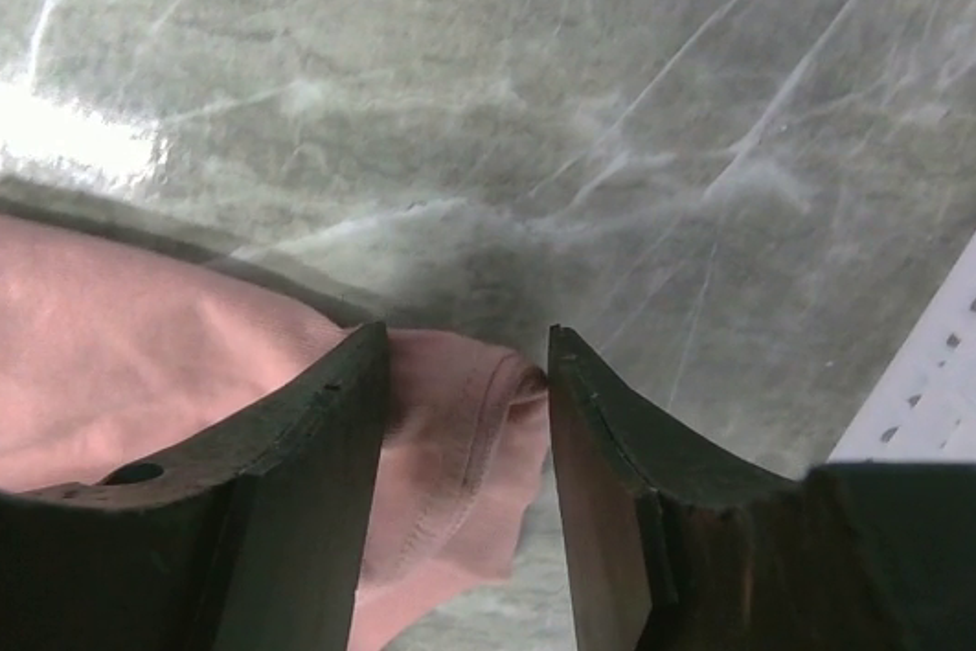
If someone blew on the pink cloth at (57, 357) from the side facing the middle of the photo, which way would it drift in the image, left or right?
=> Left
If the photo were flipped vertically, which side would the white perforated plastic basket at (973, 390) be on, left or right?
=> Right
